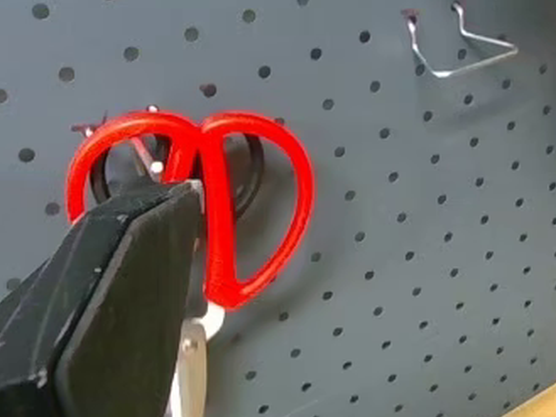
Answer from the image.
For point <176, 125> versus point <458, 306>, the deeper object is point <458, 306>.
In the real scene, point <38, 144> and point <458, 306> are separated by 228 millimetres, point to point.
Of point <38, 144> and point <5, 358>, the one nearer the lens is point <5, 358>.
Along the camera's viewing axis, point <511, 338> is 386 millimetres out.
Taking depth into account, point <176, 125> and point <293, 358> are 152 millimetres apart.
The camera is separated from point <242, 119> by 233 millimetres.
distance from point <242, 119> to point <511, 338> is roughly 238 millimetres
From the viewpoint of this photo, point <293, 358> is 334 millimetres away.
